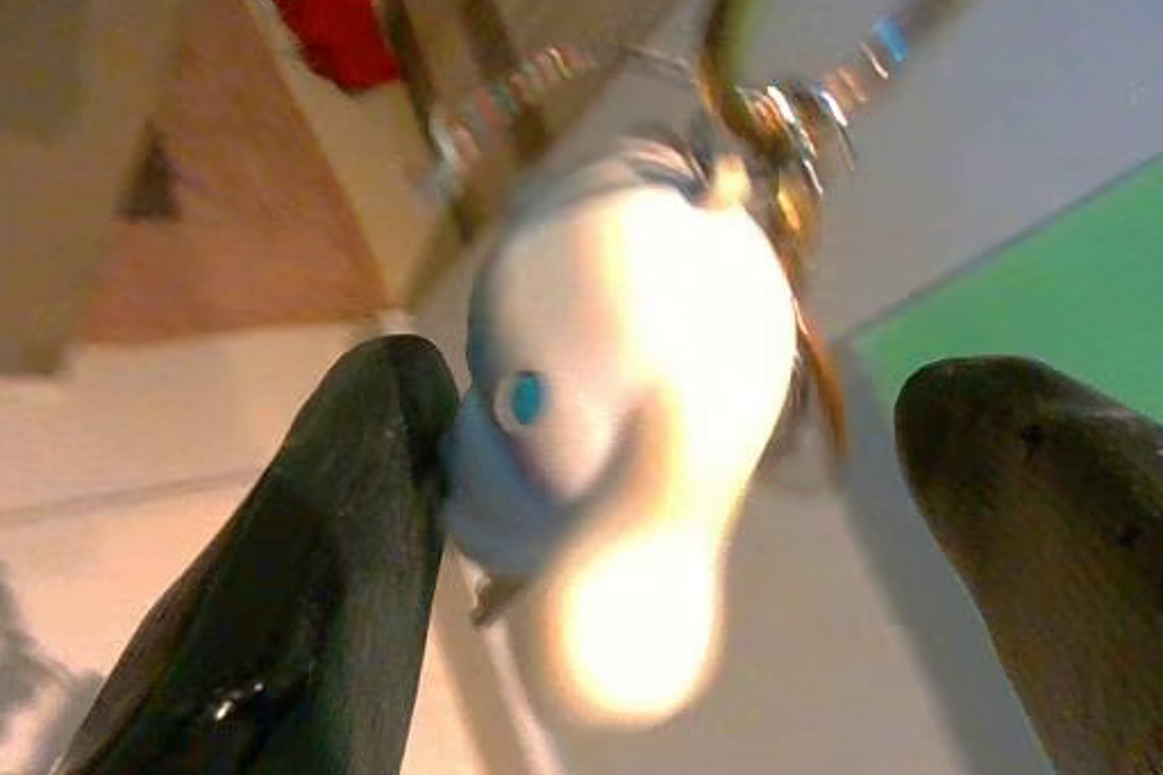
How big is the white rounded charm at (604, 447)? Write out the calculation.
Real span ≈ 5.2 cm
Endpoints: (543, 677), (682, 154)
Span in pixels = √((682 - 543)² + (677 - 154)²) = 541 px
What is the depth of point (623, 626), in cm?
8.1
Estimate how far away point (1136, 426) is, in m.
0.074
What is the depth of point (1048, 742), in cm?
7.7
